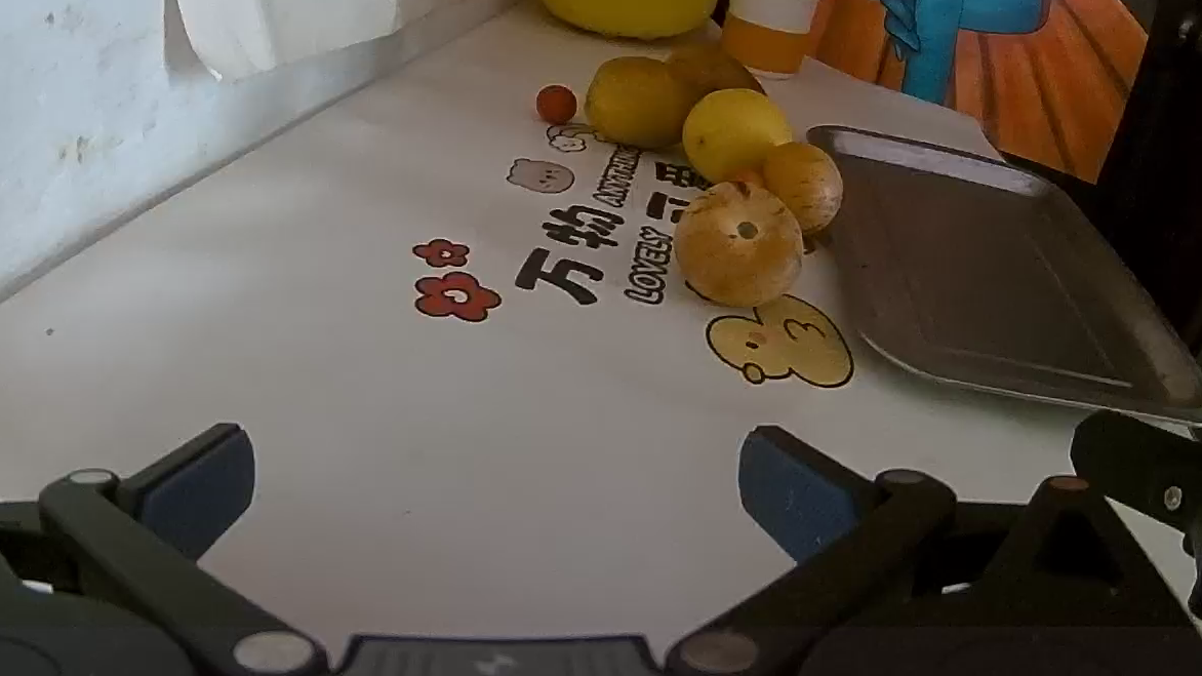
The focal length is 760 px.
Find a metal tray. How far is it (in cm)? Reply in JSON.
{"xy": [971, 269], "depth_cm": 35.6}
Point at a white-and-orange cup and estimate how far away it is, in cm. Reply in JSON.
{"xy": [772, 0], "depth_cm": 60.4}
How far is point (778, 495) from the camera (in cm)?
11.6
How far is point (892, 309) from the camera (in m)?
0.310
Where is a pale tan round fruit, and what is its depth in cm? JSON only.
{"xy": [737, 241], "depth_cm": 27.6}
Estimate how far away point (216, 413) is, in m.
0.202
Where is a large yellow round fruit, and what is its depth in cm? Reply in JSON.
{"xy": [732, 130], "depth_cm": 37.3}
